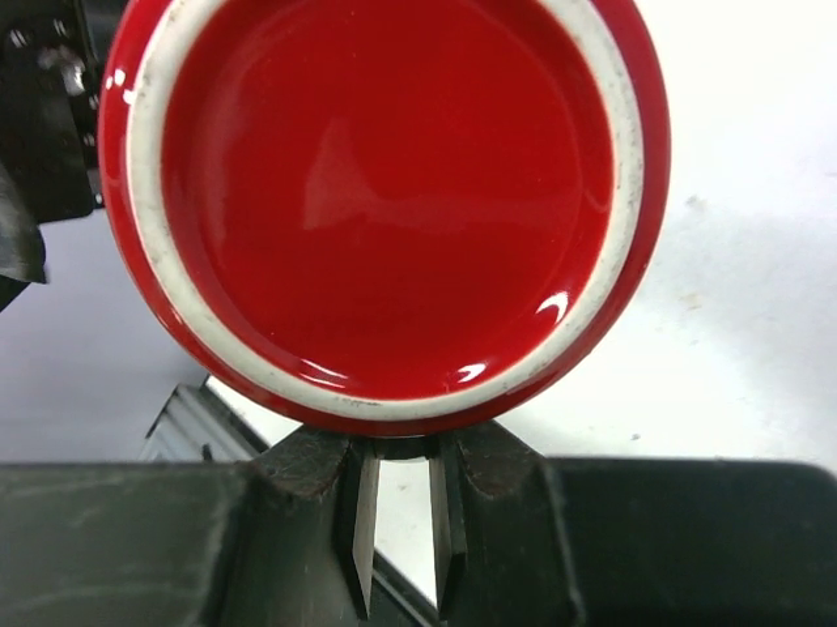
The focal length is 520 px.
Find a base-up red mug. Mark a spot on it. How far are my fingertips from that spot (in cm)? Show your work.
Where the fingertips would meet: at (405, 376), depth: about 14.9 cm
Base-up red mug: at (385, 208), depth: about 7.7 cm
Ahead = object depth - fingertip depth = 7.7 - 14.9 = -7.2 cm
Right of the fingertips: about -0.2 cm
Down from the fingertips: about -3.4 cm
Straight-line distance = sqrt(ahead^2 + right^2 + down^2) = sqrt((-7.2)^2 + (-0.2)^2 + (-3.4)^2) = 8.0 cm
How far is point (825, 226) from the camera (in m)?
0.411
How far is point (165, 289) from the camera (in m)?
0.077
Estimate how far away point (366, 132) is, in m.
0.075
